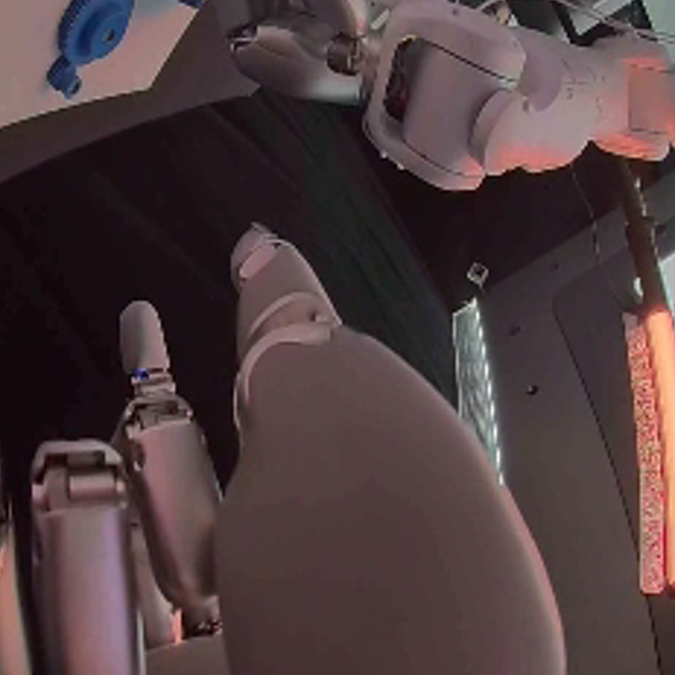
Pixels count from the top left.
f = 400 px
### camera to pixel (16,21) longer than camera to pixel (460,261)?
No

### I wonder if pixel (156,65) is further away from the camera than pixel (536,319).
No

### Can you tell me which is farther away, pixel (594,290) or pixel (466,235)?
pixel (466,235)

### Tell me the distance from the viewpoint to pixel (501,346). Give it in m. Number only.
2.37

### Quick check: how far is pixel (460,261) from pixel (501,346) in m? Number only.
0.58

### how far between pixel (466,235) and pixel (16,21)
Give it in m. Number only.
2.75

